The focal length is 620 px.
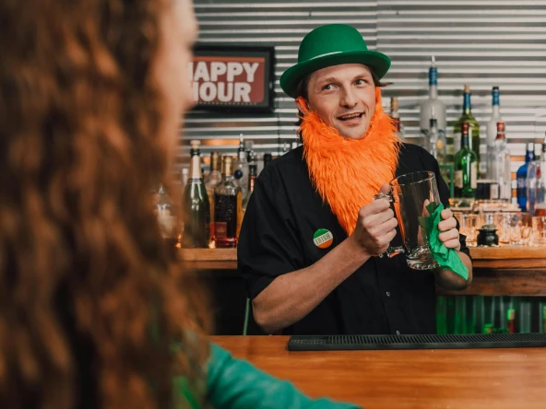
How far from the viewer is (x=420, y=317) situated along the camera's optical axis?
1.95m

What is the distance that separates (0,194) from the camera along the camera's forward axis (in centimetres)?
49

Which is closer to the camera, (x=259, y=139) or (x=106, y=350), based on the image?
(x=106, y=350)

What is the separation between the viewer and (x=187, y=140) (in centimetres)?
320

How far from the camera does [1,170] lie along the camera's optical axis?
1.59 ft

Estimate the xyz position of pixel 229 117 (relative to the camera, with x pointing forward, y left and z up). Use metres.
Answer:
(3.20, 0.23, 0.45)

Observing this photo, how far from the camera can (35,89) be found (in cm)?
48

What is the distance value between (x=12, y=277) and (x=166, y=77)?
223mm

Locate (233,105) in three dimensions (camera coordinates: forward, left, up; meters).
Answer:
(3.14, 0.20, 0.50)

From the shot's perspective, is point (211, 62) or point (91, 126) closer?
point (91, 126)

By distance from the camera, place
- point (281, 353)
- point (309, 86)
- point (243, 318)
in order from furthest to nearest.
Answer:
1. point (243, 318)
2. point (309, 86)
3. point (281, 353)

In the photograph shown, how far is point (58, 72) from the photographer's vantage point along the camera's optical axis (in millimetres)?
502

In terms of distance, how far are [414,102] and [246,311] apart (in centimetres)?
140

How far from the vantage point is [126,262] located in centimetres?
52

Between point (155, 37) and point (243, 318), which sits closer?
point (155, 37)

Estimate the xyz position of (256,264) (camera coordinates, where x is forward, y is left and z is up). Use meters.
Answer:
(1.89, 0.05, -0.18)

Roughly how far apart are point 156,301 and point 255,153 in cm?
267

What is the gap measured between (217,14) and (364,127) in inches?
58.9

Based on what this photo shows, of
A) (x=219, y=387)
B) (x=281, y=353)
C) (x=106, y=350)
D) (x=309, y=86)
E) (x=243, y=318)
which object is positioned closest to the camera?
(x=106, y=350)

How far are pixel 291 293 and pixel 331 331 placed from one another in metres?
0.26

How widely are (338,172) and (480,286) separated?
0.88 metres

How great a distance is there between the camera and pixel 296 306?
5.75 ft

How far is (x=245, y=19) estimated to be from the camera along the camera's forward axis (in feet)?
10.5
